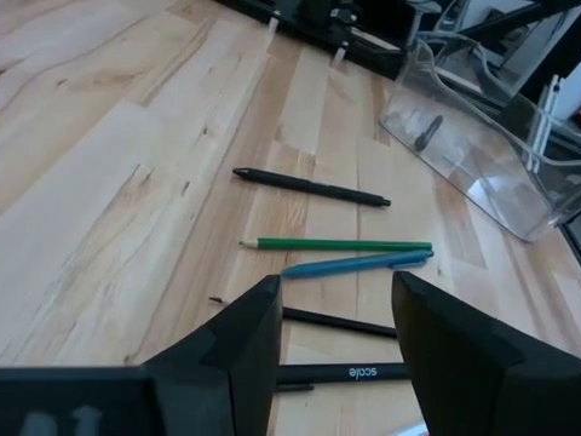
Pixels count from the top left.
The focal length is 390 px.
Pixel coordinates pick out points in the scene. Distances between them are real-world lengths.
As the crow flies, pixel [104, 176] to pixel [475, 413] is 27 centimeters.
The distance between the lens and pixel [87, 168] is 27 centimeters.
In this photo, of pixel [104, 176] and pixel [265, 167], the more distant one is pixel [265, 167].
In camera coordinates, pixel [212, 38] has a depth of 49 centimeters.
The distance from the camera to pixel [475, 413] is 6 centimeters.
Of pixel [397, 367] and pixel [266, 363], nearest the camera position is pixel [266, 363].
